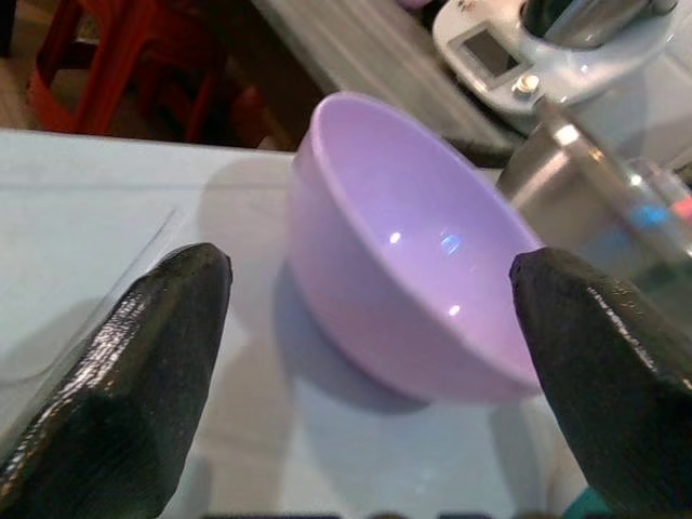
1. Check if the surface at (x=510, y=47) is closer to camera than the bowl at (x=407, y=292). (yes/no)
No.
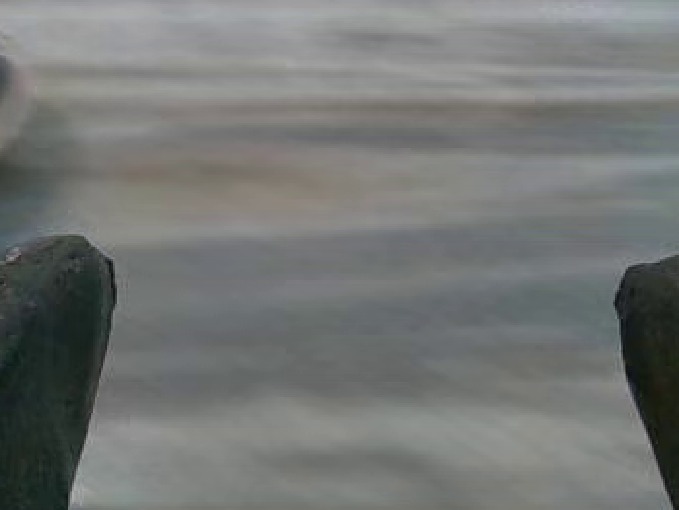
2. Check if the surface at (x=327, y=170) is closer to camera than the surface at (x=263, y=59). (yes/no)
Yes.
